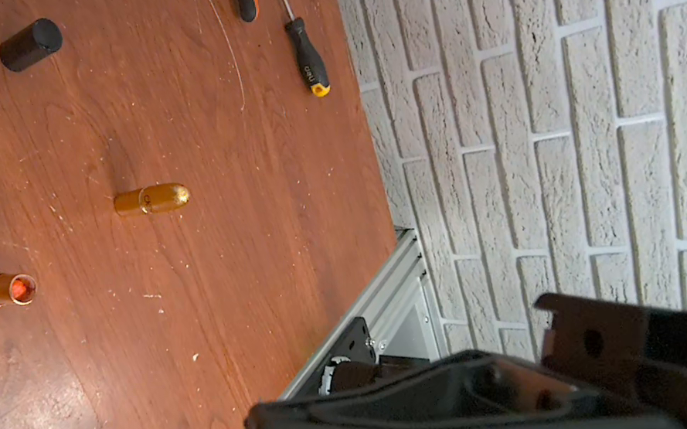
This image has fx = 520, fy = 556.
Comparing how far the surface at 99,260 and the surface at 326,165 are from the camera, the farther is the surface at 326,165.
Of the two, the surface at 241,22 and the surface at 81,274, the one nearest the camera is the surface at 81,274.
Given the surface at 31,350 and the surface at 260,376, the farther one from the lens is the surface at 260,376.
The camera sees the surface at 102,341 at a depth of 36.7 centimeters.
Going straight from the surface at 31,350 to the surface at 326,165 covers 39.9 centimeters.
